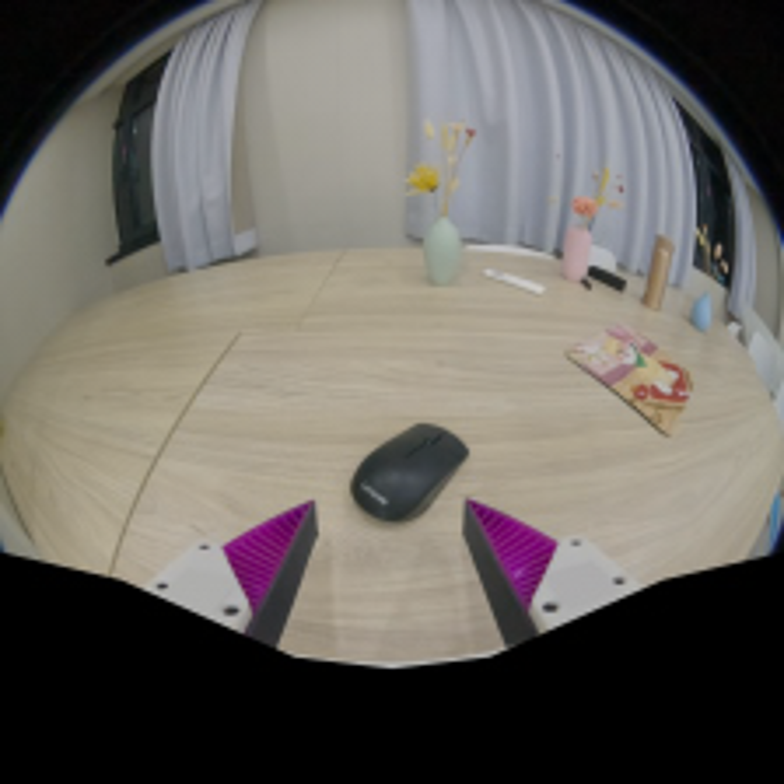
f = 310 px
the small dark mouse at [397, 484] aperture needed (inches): 2.2
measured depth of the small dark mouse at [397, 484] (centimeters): 21.4
